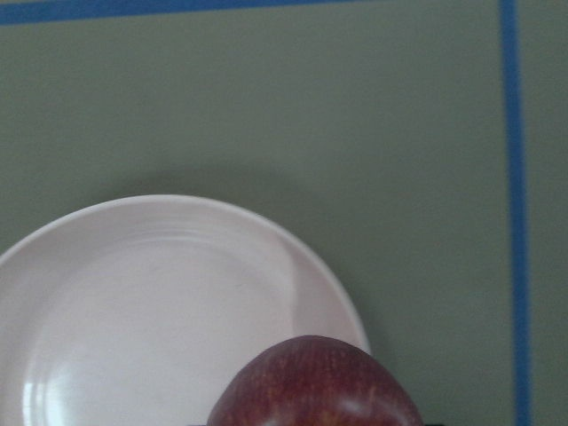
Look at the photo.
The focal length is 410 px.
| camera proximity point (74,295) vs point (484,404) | point (74,295) |
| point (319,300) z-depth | 212 millimeters |
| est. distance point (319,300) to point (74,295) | 123 millimeters |
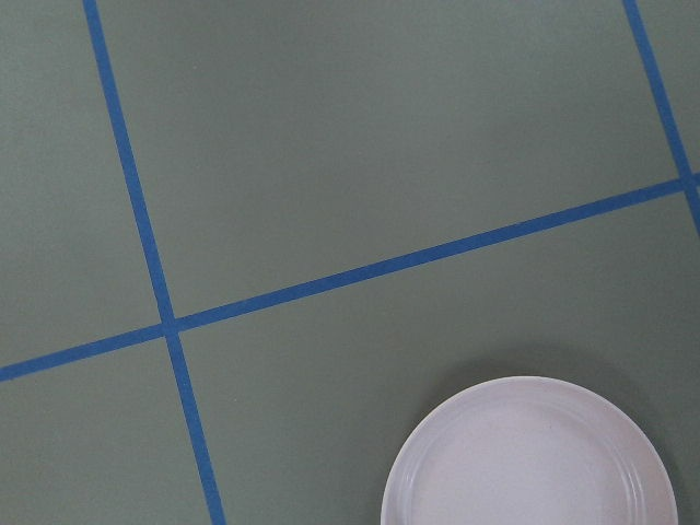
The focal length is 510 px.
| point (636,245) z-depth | 374 millimeters |
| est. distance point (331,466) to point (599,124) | 322 millimeters |
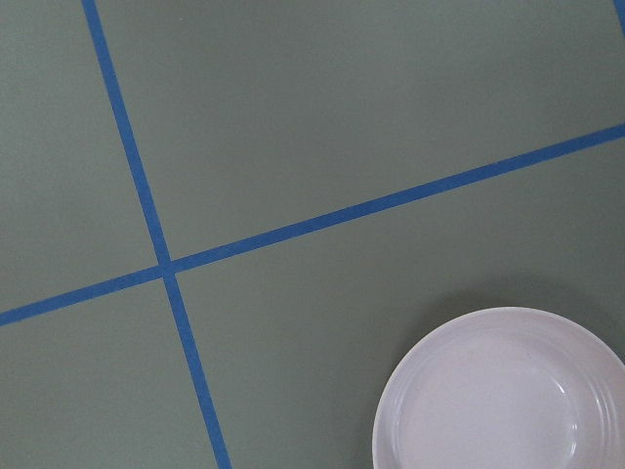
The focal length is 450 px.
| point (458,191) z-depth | 351 millimeters |
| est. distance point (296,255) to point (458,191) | 135 millimeters |
